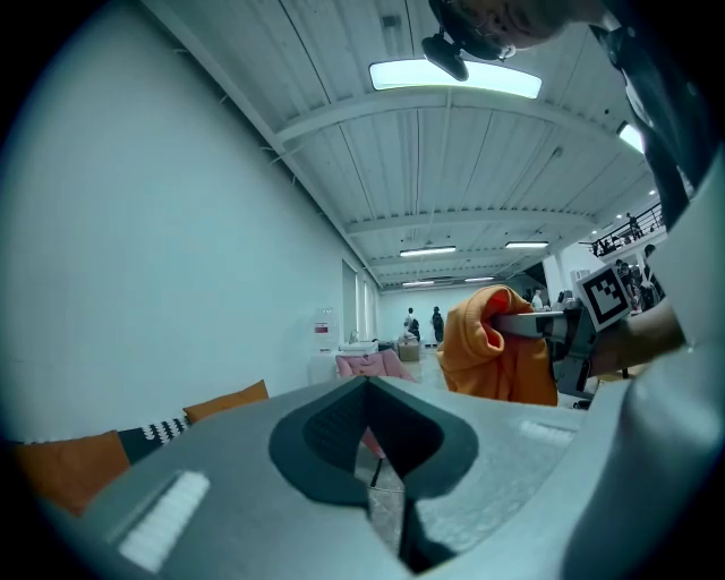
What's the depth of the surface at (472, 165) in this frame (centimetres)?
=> Approximately 156.4 centimetres.
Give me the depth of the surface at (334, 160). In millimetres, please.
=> It's 1597 millimetres away.
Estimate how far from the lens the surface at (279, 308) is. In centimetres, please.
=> About 139.2 centimetres.
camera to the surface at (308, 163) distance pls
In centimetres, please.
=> Roughly 157.7 centimetres.
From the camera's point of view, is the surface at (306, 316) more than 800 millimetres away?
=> Yes
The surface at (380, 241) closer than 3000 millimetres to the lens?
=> No
